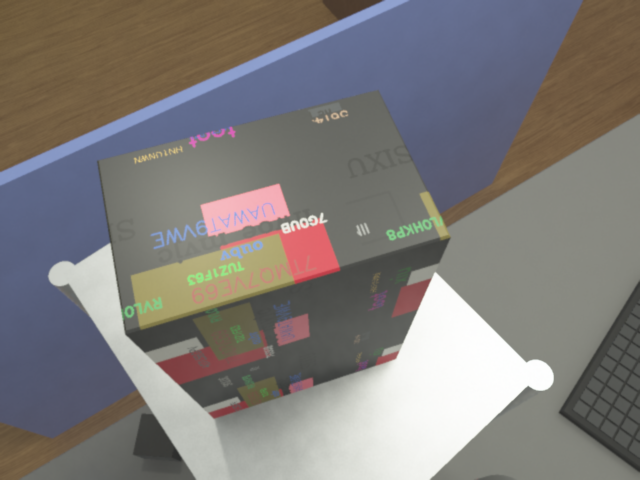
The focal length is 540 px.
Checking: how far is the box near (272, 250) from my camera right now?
Roughly 17.3cm from the viewpoint.
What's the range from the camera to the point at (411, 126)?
The camera is 116.4cm from the point at (411, 126).
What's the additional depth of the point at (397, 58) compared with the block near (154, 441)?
The gap is 29.1cm.
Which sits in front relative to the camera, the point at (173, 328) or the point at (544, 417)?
the point at (173, 328)
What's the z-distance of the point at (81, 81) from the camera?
That's 198.3cm.
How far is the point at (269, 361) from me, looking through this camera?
The depth is 23.2cm.
